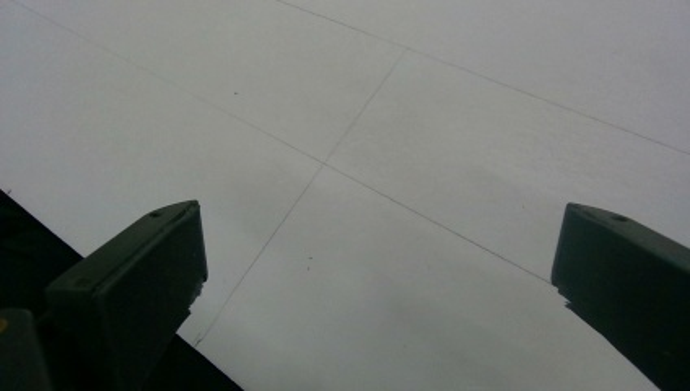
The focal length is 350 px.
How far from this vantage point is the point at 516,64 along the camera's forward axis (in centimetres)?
20.4

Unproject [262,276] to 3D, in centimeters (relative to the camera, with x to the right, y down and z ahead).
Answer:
(-3.9, 3.9, 17.2)

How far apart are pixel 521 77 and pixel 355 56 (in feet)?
0.32

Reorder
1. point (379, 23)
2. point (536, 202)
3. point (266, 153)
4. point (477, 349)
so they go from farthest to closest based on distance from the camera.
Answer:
point (379, 23) > point (266, 153) > point (536, 202) > point (477, 349)

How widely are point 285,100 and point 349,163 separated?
59 mm

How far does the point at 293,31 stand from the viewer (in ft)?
0.77

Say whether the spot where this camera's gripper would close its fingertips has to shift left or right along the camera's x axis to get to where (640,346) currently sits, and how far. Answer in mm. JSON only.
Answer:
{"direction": "right", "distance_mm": 55}

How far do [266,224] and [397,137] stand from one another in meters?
0.09

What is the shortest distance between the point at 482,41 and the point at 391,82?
0.205 ft

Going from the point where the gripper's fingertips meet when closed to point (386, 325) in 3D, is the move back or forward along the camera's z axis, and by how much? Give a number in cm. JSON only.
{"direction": "forward", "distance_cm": 4.5}

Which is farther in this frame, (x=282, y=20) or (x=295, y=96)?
(x=282, y=20)

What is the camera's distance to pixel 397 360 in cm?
15.2

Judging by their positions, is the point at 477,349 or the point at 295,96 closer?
the point at 477,349

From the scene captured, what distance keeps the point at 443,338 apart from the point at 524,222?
67 mm

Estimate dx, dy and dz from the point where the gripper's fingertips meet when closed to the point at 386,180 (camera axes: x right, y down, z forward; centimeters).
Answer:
(1.3, -1.7, 7.3)

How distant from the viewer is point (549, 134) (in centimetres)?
18.5

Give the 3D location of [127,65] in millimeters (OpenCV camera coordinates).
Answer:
(-147, -89, 238)

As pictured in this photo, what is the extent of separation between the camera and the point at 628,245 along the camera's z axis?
0.251 feet

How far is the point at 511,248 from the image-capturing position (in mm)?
164

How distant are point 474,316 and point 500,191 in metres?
0.06

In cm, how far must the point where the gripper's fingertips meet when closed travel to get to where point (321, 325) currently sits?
7.2

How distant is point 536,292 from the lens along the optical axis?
0.16m

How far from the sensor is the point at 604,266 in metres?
0.08

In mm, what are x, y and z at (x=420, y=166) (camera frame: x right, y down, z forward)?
(40, -15, 186)

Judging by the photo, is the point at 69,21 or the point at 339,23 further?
the point at 69,21

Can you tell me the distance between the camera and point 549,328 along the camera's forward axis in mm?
150

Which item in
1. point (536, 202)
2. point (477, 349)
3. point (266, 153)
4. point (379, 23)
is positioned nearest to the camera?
point (477, 349)
